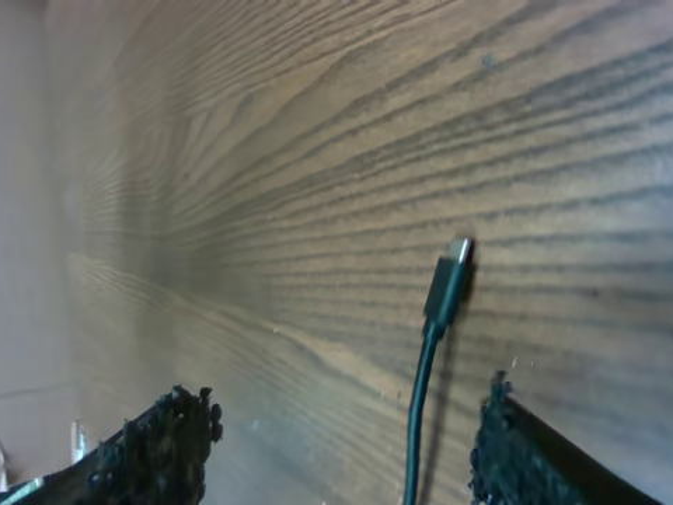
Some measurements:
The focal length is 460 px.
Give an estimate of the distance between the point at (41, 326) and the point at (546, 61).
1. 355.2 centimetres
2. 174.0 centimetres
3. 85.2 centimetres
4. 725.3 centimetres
3. 85.2 centimetres
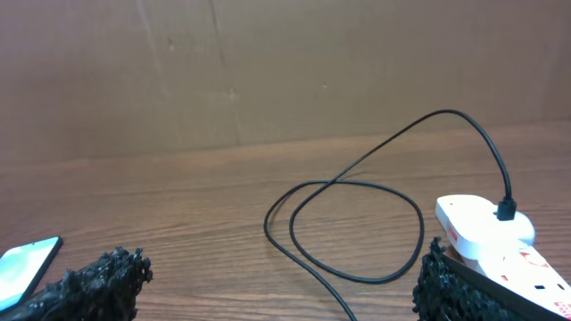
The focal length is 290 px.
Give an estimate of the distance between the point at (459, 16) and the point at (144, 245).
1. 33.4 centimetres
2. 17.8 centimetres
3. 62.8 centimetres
3. 62.8 centimetres
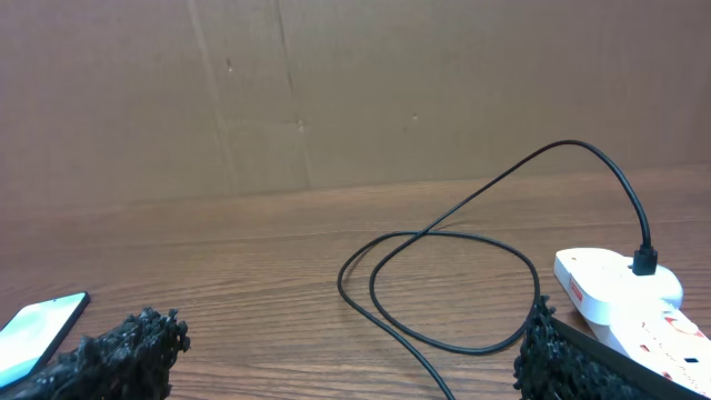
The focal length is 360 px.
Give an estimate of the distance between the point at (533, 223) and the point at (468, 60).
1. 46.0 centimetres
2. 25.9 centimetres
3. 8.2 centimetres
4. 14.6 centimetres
2. 25.9 centimetres
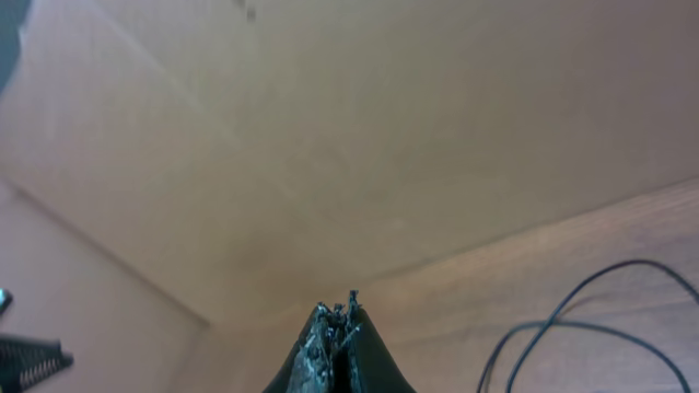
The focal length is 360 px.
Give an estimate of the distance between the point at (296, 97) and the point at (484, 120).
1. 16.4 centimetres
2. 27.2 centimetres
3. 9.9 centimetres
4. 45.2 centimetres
2. 27.2 centimetres
